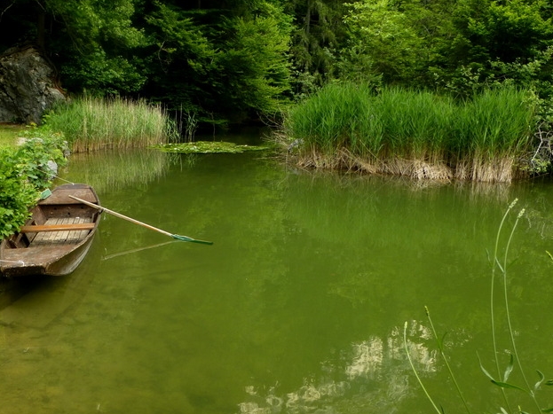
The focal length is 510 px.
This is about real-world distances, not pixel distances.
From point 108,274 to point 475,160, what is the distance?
26.2ft

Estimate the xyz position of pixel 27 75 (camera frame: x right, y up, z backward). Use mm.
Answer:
(-6998, 3702, -14050)

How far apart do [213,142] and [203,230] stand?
8.85m

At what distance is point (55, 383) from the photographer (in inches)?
142

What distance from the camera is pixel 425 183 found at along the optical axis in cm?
1071

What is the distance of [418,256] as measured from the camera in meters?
6.59

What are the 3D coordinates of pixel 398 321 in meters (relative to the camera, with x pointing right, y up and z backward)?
(1.12, -1.05, -4.83)

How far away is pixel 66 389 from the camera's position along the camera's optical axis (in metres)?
3.54

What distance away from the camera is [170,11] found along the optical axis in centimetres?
1650

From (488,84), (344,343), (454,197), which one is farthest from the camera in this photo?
(488,84)

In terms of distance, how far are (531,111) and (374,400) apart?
350 inches

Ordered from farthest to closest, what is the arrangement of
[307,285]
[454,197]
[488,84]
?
[488,84], [454,197], [307,285]

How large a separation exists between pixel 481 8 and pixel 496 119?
4.39m

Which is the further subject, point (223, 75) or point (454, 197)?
point (223, 75)

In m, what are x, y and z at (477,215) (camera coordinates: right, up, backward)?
(3.20, -0.14, -8.40)

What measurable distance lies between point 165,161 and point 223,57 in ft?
18.9

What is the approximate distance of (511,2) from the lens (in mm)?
12301

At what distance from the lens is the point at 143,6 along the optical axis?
17000mm

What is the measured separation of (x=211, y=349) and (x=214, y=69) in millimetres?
14600

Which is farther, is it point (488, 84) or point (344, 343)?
point (488, 84)

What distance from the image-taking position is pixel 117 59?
15.6 m

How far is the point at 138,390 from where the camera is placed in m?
3.58

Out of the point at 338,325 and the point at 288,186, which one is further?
the point at 288,186
